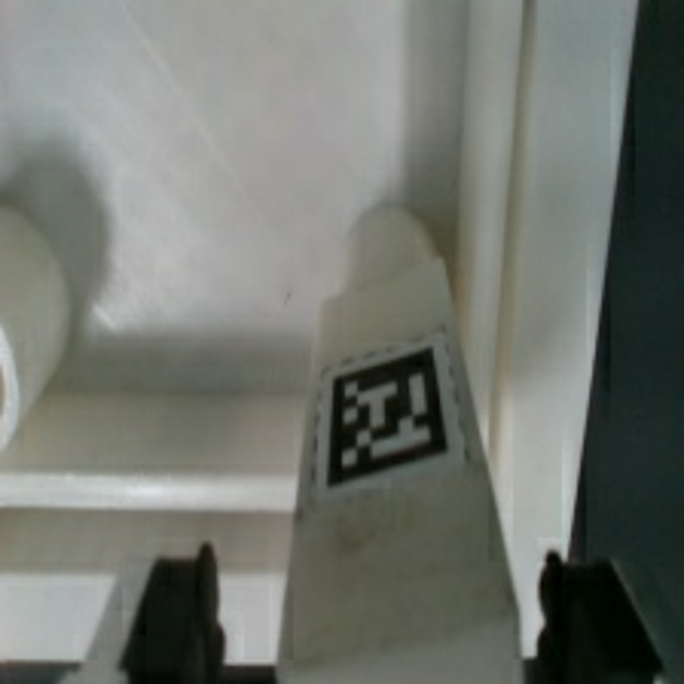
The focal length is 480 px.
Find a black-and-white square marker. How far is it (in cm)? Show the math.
Location: (386, 413)
Endpoints: (317, 432), (453, 397)
Size in pixels = sqrt((453 - 317)**2 + (432 - 397)**2) = 140 px
True size ~ 2.5 cm
Depth = focal length * true size / size in pixels = 480 * 2.5 / 140 = 8.6 cm
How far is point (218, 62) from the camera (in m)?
0.133
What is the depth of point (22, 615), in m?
0.153
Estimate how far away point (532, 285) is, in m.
0.118
